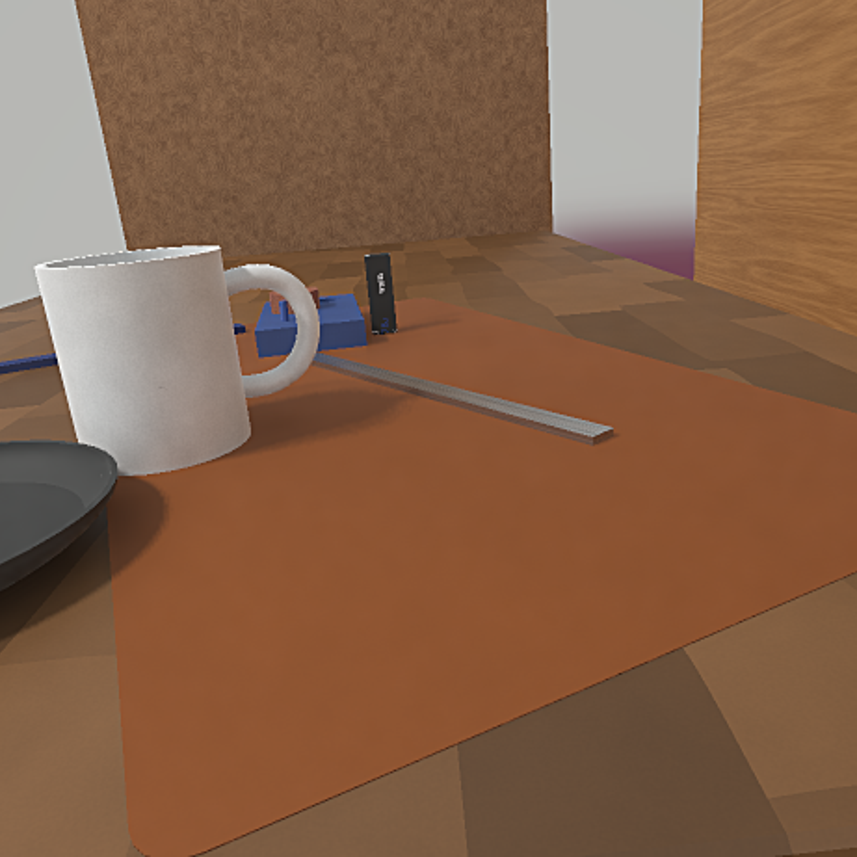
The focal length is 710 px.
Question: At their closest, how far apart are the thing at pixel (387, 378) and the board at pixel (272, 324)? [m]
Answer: 0.006 metres

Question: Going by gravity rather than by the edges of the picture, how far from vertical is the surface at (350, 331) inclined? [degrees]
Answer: 1 deg

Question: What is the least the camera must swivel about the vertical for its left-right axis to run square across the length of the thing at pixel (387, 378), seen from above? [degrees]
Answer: 37 deg

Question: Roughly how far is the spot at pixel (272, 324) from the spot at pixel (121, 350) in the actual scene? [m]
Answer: 0.205 metres

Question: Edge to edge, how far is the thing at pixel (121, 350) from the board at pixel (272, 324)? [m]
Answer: 0.118 metres

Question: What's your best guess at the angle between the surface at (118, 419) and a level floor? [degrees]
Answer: 90 deg

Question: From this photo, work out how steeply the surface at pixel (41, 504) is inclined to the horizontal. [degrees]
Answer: 0 deg

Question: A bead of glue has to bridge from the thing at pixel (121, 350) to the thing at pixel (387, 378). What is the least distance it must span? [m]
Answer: 0.051 metres

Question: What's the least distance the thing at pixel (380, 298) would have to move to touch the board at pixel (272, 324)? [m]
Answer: 0.006 metres

